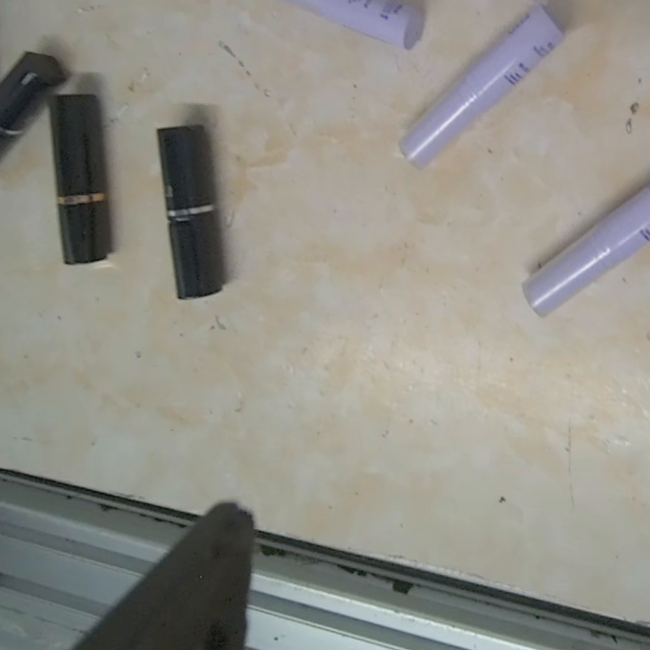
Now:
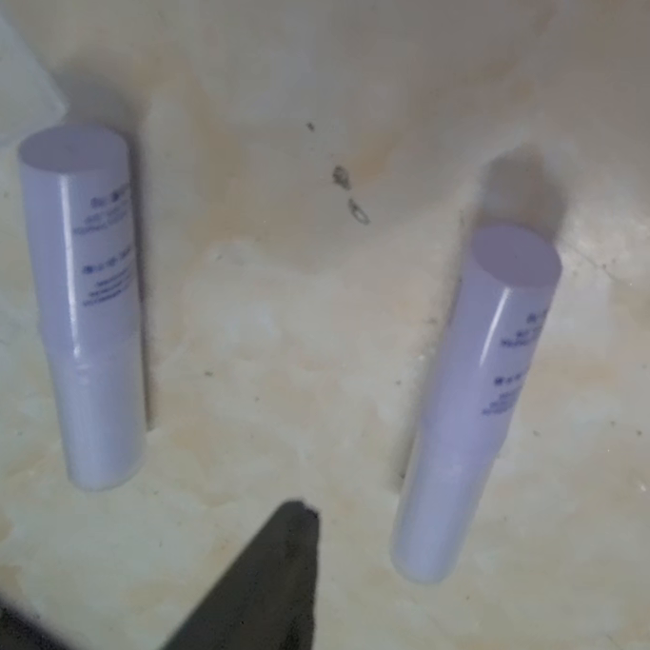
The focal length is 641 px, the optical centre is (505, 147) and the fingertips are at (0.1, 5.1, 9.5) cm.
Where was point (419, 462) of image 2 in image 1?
[556, 263]
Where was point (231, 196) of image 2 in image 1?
[581, 83]
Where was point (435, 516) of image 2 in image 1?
[538, 298]
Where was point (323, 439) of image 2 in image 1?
[516, 219]
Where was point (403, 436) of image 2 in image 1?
[559, 243]
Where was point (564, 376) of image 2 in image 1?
out of view
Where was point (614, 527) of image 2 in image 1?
[621, 356]
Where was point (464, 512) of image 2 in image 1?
[553, 305]
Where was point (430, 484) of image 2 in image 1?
[549, 279]
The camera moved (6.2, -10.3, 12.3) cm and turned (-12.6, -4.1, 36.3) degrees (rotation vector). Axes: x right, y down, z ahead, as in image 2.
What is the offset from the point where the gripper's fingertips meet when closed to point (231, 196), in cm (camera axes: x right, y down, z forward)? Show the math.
In image 1: (581, 83)
Lens distortion: small
With the camera's turn undone = (581, 83) rotated by (12.6, 4.1, -36.3) degrees = (529, -107)
Disparity in y = -107 - 196 = -303 px
Pixels from centre = -107 - 147 = -254 px
Depth = (focal length * move down - pixels from centre * move ahead) / disparity = (641 * (-10.3) - (-254) * 12.3) / (-303) = (-6602.3 - (-3124.2)) / (-303) = -3478.1 / (-303) = 11.5 cm
Right of the camera = (x - centre x) * depth / focal length = (231 - 505) * 11.5 / 641 = -4.9 cm
Down from the camera = (y - centre y) * depth / focal length = (196 - 147) * 11.5 / 641 = 0.9 cm
Offset = (right, down, depth) - fingertips = (-4.9, 0.9, 11.5) - (0.1, 5.1, 9.5) = (-5.0, -4.2, 2.0) cm
Between the fingers? no
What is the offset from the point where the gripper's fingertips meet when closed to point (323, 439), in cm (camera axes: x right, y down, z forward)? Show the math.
In image 1: (516, 219)
Lens distortion: small
With the camera's turn undone = (516, 219) rotated by (12.6, 4.1, -36.3) degrees = (557, 52)
Disparity in y = 52 - 439 = -387 px
Pixels from centre = 52 - 147 = -95 px
Depth = (focal length * move down - pixels from centre * move ahead) / disparity = (641 * (-10.3) - (-95) * 12.3) / (-387) = (-6602.3 - (-1168.5)) / (-387) = -5433.8 / (-387) = 14.0 cm
Right of the camera ≈ -4.0 cm
Down from the camera ≈ 5.9 cm
Offset = (right, down, depth) - fingertips = (-4.0, 5.9, 14.0) - (0.1, 5.1, 9.5) = (-4.1, 0.8, 4.5) cm
Between the fingers? no
